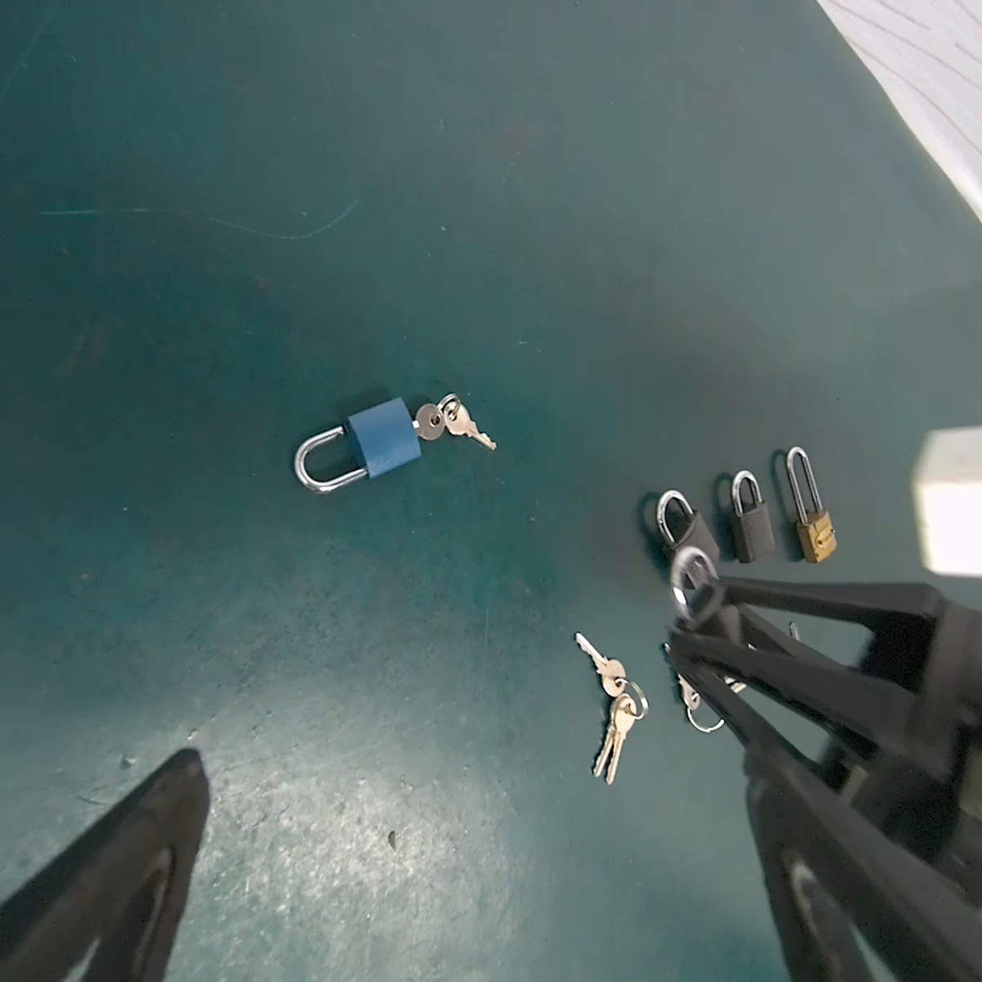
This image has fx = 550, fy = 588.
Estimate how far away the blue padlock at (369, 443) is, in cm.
21.2
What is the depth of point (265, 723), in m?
0.197
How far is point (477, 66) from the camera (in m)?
0.269
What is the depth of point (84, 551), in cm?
17.4
